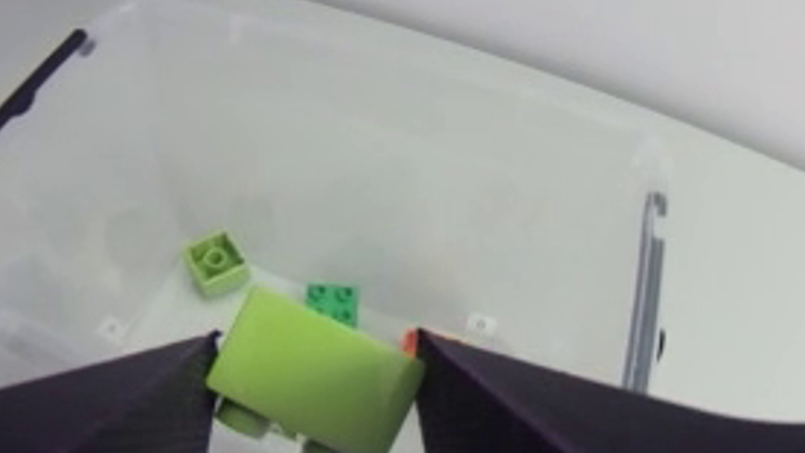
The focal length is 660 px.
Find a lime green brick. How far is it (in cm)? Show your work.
Position in the image: (303, 367)
Edges: (218, 346), (402, 426)
Size in the image = √((402 - 218)² + (426 - 346)²) = 201 px
Real size ≈ 3.0 cm
Distance from the camera = focal length · real size / size in the image = 660 · 3.0 / 201 = 9.9 cm
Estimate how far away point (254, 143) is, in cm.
35.5
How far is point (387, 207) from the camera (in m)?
0.347
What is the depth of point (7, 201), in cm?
27.9
